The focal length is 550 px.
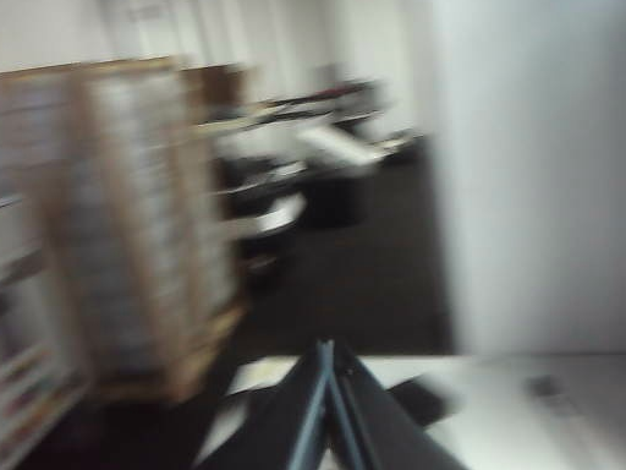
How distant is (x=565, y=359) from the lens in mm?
611

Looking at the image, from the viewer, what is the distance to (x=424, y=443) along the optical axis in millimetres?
70

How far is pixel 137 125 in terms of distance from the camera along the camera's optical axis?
1893mm

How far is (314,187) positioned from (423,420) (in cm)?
295.4

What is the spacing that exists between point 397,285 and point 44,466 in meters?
1.526

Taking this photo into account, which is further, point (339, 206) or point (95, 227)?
point (339, 206)

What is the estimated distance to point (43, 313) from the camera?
168.9 cm

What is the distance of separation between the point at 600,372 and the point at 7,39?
230.2 cm

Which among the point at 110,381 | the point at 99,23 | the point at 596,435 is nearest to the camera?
the point at 596,435

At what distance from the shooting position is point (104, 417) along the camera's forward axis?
1968 mm

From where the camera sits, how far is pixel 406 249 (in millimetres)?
2913

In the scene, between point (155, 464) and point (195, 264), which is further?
point (195, 264)

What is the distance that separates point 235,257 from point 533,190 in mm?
2343

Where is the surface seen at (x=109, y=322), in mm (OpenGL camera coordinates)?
(-731, -314, -2030)

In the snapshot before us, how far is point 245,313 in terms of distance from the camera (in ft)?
8.254

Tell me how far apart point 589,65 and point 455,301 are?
28.0 centimetres

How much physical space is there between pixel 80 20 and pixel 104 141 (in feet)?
3.675

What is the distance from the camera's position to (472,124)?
1.759 feet

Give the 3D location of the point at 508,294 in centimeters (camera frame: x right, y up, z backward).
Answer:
(21.3, -6.5, -60.4)

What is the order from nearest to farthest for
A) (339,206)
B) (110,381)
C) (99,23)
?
(110,381), (99,23), (339,206)

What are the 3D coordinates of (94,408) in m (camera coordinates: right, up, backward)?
(-0.771, -0.612, -2.011)

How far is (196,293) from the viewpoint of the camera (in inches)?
89.10

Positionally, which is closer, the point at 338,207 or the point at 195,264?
the point at 195,264
